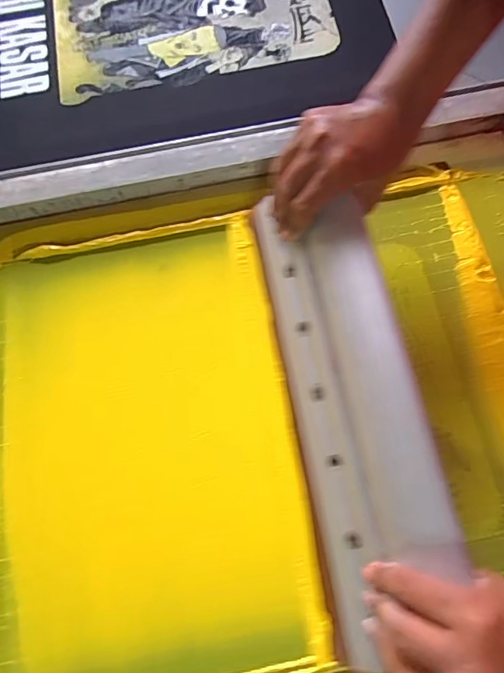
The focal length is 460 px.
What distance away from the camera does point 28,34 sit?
0.512 metres

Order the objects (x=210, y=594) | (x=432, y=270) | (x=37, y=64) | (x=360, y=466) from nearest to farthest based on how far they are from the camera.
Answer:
(x=360, y=466) → (x=210, y=594) → (x=432, y=270) → (x=37, y=64)

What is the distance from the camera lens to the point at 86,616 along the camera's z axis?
368 mm

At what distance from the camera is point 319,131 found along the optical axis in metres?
0.312

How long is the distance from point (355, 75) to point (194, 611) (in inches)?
20.40

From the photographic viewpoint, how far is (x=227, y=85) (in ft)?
1.561

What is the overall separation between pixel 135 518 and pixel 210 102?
15.81 inches

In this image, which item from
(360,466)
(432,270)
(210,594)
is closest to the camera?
(360,466)

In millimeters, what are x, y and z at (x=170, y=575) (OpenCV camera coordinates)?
(-58, 173, 371)

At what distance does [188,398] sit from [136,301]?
0.099 m

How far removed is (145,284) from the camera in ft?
1.387

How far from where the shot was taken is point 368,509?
0.317m

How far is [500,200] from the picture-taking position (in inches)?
16.36

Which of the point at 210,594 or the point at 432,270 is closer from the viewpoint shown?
the point at 210,594

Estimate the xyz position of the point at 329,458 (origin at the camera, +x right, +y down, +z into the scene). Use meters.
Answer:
(0.058, 0.084, 0.340)

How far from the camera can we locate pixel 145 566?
0.374 meters

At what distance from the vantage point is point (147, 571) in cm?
37.3

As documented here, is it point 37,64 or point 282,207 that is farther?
point 37,64

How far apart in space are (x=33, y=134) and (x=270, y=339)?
1.099ft

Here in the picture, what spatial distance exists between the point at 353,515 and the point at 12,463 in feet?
0.893

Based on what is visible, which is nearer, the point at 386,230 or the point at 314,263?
the point at 314,263

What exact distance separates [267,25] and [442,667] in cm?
58.3

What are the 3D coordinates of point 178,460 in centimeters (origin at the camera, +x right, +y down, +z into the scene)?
(-5.6, 9.5, 38.9)
